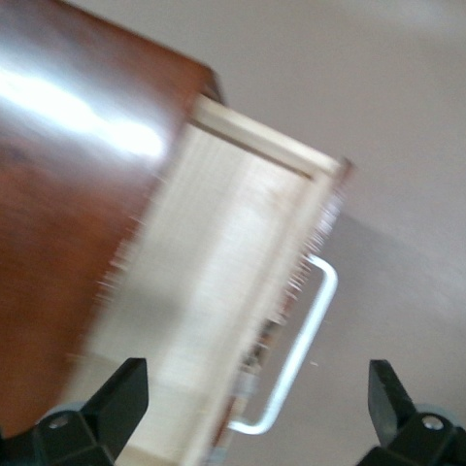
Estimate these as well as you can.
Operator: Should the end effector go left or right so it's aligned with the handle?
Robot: right
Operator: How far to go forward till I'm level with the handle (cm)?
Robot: around 31.7 cm
